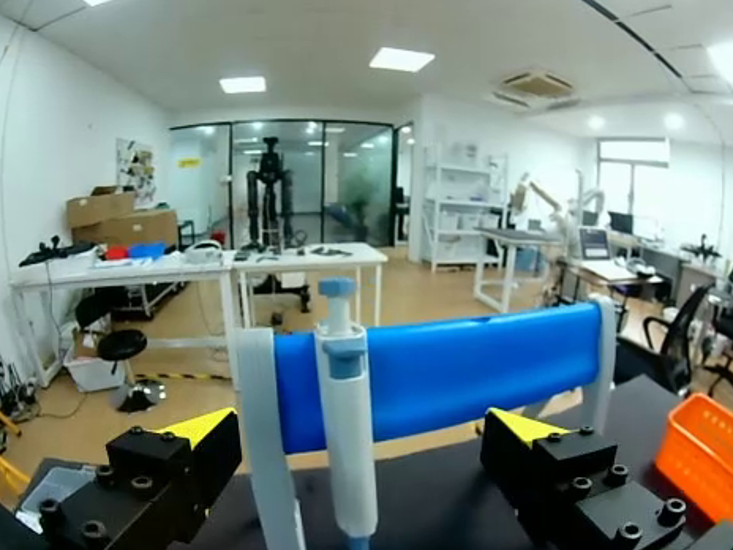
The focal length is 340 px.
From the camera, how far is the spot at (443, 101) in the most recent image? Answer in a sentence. Measured from the camera, the spot at (443, 101) in the most recent image is 4.35 m away.
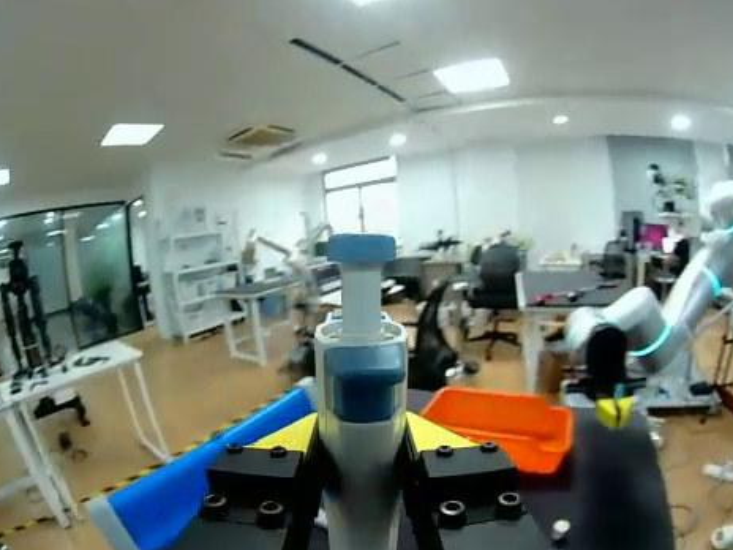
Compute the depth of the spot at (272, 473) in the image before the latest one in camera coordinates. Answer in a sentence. Seen from the camera, the spot at (272, 473) in the image before the latest one lies at a depth of 0.15 m.
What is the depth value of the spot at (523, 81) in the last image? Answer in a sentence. The distance from the camera to the spot at (523, 81) in the last image is 2.73 m.
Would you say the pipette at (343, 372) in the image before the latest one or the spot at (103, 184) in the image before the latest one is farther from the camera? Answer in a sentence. Of the pipette at (343, 372) in the image before the latest one and the spot at (103, 184) in the image before the latest one, the one sitting further away is the spot at (103, 184) in the image before the latest one.
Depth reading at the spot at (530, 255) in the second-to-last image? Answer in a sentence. The camera depth at the spot at (530, 255) in the second-to-last image is 4.61 m.
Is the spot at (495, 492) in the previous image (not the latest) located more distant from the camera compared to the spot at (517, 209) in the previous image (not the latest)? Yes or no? no
